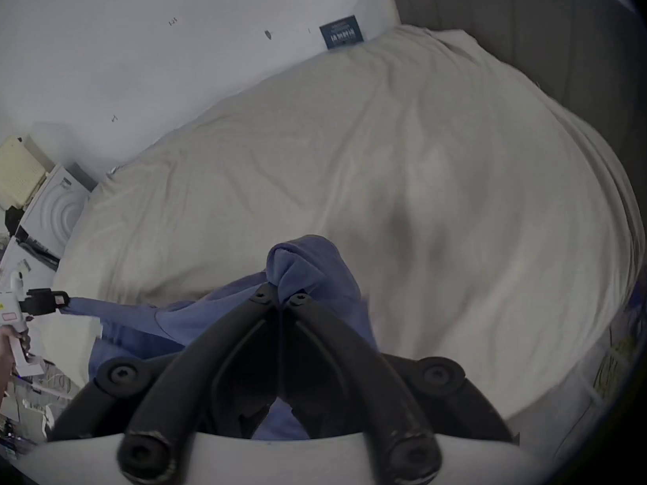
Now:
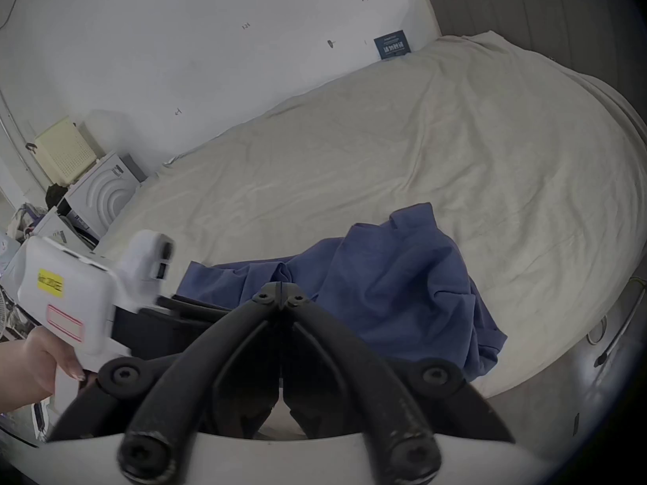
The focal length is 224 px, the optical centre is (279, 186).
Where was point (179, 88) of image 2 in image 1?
[112, 94]
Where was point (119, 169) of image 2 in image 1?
[67, 181]
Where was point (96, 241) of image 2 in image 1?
[57, 261]
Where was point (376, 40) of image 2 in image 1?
[322, 28]
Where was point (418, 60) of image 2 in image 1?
[366, 59]
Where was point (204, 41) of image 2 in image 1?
[132, 42]
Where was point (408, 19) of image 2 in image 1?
[361, 4]
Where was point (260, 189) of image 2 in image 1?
[173, 243]
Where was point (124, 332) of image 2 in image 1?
moved
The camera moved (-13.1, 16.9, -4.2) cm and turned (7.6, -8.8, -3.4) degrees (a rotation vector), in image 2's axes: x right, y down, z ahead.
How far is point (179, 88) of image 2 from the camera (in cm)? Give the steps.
In image 1: (112, 94)
Lens distortion: too large to triangulate
Estimated depth ≈ 117.8 cm
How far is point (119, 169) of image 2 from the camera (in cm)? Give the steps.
In image 1: (67, 181)
Lens distortion: too large to triangulate
Estimated depth ≈ 134.6 cm
